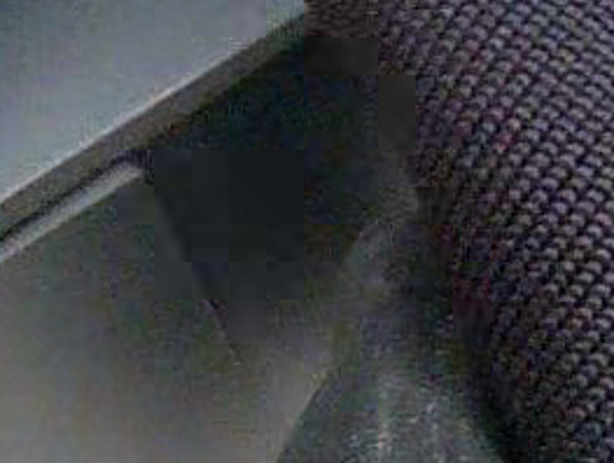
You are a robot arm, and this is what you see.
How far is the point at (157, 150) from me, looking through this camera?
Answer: about 18 in
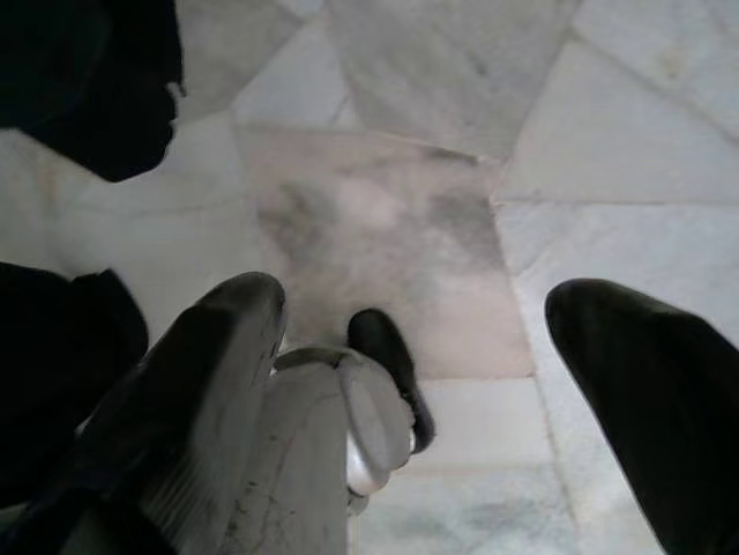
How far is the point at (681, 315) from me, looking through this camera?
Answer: about 3 in
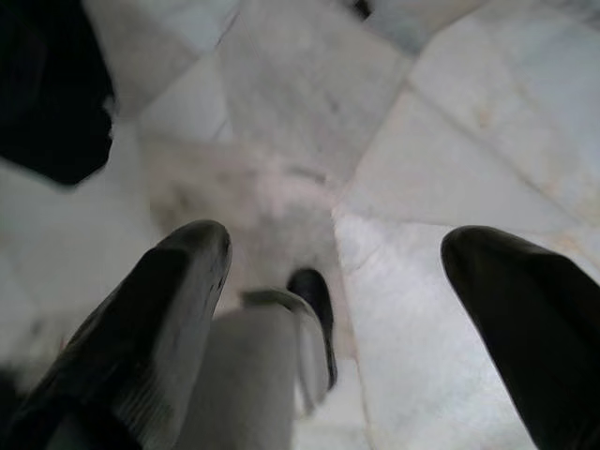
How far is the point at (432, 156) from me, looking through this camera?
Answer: about 24 in
